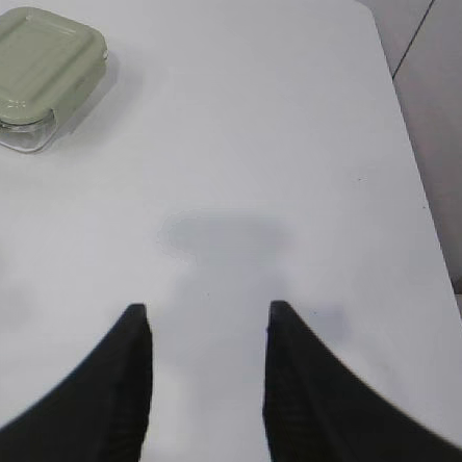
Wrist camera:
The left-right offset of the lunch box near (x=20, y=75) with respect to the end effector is 14 cm left.
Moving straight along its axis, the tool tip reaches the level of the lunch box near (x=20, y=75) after 32 cm.
